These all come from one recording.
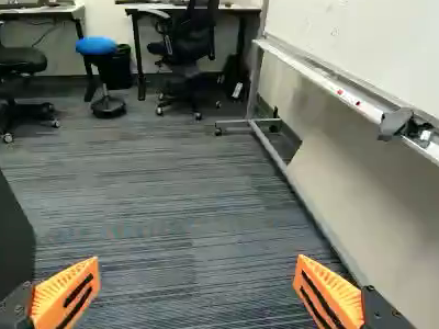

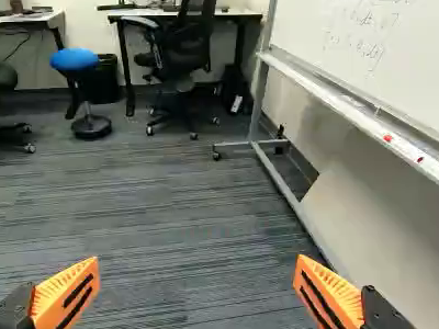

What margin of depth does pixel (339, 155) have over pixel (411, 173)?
by 0.36 metres
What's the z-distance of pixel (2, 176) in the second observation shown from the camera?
1.56 metres, roughly.
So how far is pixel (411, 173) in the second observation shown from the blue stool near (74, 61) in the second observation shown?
Around 1.90 metres, point to point.
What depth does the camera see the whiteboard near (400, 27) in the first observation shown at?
The camera is 0.89 metres from the whiteboard near (400, 27) in the first observation shown.
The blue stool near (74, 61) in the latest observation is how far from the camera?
The depth is 1.72 metres.
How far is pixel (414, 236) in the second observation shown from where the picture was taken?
0.89 metres from the camera.
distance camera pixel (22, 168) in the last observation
It's 1.65 metres away.
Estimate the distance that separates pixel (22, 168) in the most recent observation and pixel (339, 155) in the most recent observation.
I get 1.92 metres.
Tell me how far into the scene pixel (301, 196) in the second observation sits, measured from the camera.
Maybe 1.60 metres.
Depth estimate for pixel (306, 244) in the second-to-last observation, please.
Roughly 1.30 metres.
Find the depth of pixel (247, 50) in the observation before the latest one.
Roughly 3.11 metres.
